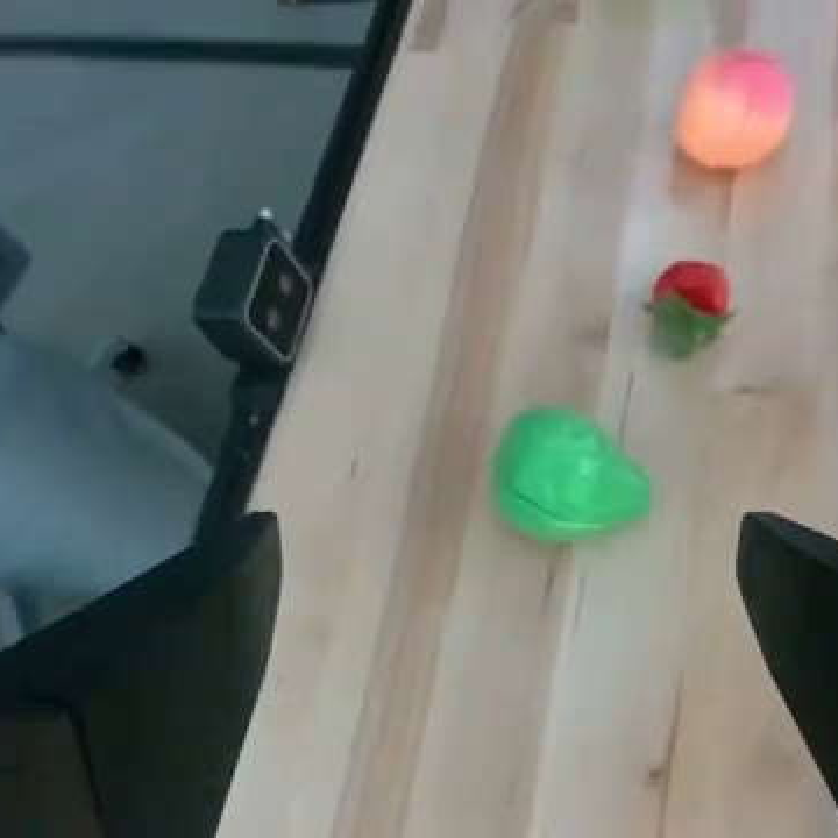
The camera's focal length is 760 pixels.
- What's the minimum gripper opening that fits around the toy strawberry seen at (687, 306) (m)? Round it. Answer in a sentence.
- The width of the toy strawberry seen at (687, 306) is 0.04 m.
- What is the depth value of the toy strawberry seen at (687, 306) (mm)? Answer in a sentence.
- The z-distance from the camera to the toy strawberry seen at (687, 306) is 306 mm.
